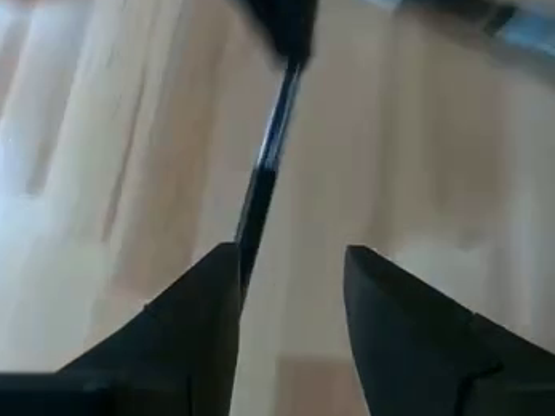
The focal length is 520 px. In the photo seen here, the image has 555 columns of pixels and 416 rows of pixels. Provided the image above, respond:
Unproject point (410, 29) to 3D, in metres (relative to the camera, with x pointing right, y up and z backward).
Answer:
(0.061, 0.082, -0.238)

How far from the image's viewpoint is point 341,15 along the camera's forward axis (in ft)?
0.82

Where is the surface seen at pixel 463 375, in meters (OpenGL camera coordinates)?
(0.022, -0.019, -0.062)

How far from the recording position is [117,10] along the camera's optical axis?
288 millimetres

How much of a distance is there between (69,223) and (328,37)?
0.16 meters

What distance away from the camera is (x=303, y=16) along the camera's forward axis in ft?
0.50

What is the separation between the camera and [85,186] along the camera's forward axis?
0.26m

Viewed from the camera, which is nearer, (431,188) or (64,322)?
(431,188)

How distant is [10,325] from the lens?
0.24 m

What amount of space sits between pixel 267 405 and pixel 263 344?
0.02 metres

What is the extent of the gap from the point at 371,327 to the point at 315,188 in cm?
13.9

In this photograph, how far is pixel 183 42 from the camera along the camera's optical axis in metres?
0.27

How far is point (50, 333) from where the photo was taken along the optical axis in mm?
237

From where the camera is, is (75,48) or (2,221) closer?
(2,221)

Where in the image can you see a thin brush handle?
(264, 178)

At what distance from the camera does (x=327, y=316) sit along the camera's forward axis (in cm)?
20.9

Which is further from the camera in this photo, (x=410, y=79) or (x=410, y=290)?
(x=410, y=79)

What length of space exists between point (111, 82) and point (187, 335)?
237 mm
